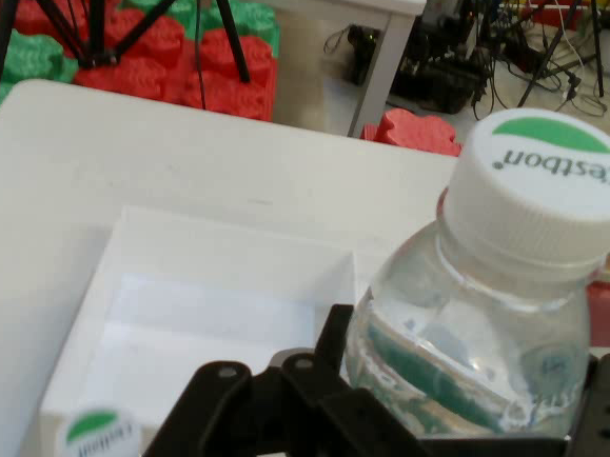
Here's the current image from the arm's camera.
What is the depth value of point (224, 94)? In inches, please.
about 37.1 in
How far does the camera sit from point (153, 375)? In inches, please.
about 19.6 in
From where this photo was taken, how far away is point (238, 64)? In inches, please.
about 37.4 in
Distance of point (150, 334) from camera < 30 in?
yes
what is distance of point (203, 128) to the camera
In inches, please.
about 30.3 in
